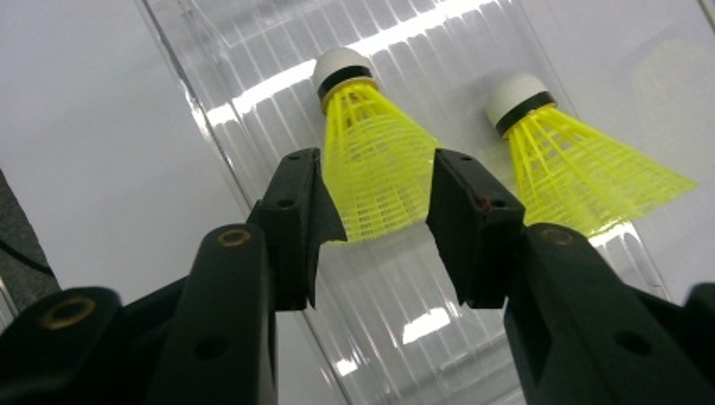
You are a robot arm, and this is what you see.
Operator: Along the viewing direction, how far away is the surface at (484,78) in centimetres?
Robot: 18.4cm
Operator: Along the viewing direction, how far away is the surface at (86,292) in centimetres?
Robot: 6.1cm
Operator: Along the viewing direction, how far away is the surface at (523,259) in centimetres?
Robot: 7.6cm
Operator: Along the viewing direction, how far away is the surface at (105,108) in centimetres?
Robot: 17.3cm
Operator: Along the viewing direction, how far away is the surface at (123,319) in centimetres?
Robot: 6.1cm
Operator: Along the viewing direction, how far away is the surface at (166,311) in centimetres?
Robot: 6.9cm
Operator: I want to know how far the surface at (208,186) is from the camera. I need it in centimetres.
Robot: 17.5cm
